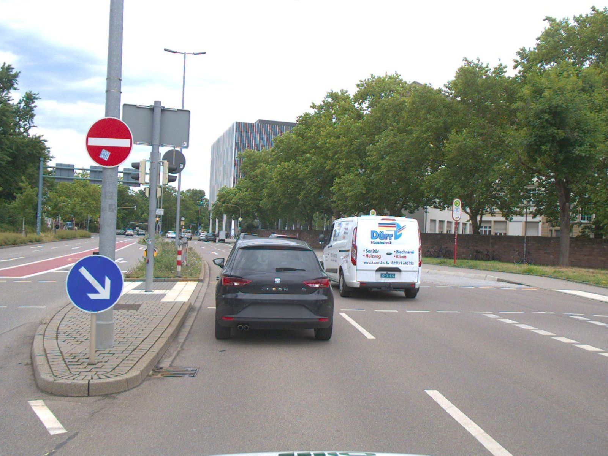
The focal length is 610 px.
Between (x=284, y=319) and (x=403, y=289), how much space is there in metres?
6.96

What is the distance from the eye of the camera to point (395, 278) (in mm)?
14479

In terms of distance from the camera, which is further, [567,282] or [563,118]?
[563,118]

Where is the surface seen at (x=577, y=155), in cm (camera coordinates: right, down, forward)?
(1338, -337, 3027)

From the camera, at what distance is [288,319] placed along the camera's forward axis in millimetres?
7939

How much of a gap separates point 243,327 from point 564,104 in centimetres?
2510

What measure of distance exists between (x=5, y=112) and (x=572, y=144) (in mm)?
57822

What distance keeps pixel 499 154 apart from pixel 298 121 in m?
33.9

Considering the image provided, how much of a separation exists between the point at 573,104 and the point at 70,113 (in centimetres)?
2667

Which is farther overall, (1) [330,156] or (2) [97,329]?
(1) [330,156]

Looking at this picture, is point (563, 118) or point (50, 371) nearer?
point (50, 371)

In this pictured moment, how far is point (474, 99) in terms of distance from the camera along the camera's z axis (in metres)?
54.5

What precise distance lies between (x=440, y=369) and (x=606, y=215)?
41.0 metres

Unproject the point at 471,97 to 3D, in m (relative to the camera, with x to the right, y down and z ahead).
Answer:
(13.98, -10.43, 51.39)

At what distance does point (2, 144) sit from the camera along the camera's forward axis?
6595cm

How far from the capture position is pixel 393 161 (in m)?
55.3

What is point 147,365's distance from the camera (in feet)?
22.4

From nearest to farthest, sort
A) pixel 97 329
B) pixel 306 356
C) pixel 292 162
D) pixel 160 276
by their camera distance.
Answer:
1. pixel 306 356
2. pixel 97 329
3. pixel 160 276
4. pixel 292 162

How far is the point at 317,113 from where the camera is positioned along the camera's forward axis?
252 feet

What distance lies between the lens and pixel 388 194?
66422 millimetres

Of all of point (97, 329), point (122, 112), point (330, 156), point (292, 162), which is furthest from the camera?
point (292, 162)

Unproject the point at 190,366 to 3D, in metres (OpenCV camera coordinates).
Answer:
(-1.33, 1.55, 7.20)

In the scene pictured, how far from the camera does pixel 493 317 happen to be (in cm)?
1251
